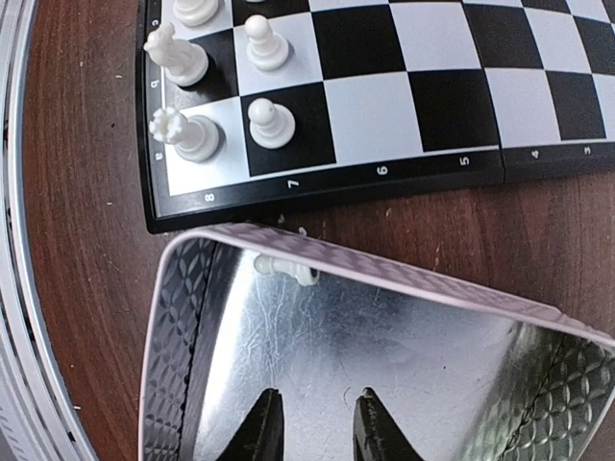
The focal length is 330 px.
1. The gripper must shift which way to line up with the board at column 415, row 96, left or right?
Right.
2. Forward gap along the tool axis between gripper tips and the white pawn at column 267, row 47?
0.055 meters.
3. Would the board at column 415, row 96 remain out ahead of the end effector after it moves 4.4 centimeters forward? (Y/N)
Y.
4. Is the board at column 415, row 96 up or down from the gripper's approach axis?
Up.
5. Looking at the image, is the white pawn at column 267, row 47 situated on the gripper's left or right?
Left.
